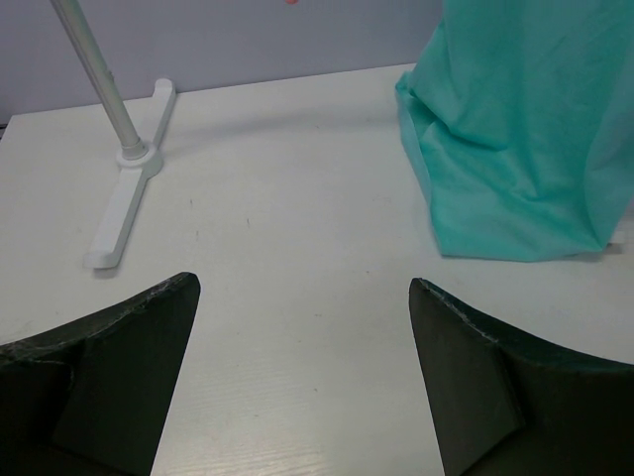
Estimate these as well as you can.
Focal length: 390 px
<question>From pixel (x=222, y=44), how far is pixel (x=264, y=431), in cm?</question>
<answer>They're about 57.2 centimeters apart.</answer>
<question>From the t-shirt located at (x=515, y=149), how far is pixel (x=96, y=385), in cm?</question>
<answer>They're about 54.7 centimeters apart.</answer>
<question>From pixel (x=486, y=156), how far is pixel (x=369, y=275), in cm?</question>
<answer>They're about 25.6 centimeters apart.</answer>
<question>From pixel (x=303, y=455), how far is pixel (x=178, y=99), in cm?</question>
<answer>They're about 58.1 centimeters apart.</answer>
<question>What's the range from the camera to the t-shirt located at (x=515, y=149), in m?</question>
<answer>It's roughly 0.508 meters from the lens.</answer>
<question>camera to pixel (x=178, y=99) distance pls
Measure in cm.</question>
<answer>It's 65.9 centimeters away.</answer>
